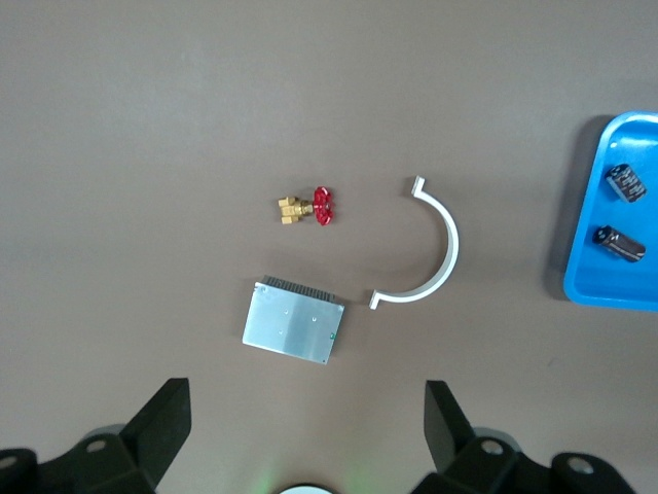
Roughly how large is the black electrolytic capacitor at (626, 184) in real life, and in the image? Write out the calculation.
Physical span ≈ 5.7 cm
Edge pixels: (613, 167), (638, 199)
Apparent span = sqrt((638 - 613)^2 + (199 - 167)^2) = 41 px
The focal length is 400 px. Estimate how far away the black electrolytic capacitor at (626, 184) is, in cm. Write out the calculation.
Distance from the camera = focal length * physical span / apparent span = 400 * 5.7 / 41 = 55.6 cm
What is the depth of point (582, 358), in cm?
62.0
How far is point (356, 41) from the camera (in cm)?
51.1
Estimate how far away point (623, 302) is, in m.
0.563
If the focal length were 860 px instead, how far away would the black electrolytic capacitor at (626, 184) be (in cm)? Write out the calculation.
Distance from the camera = focal length * physical span / apparent span = 860 * 5.7 / 41 = 119.6 cm
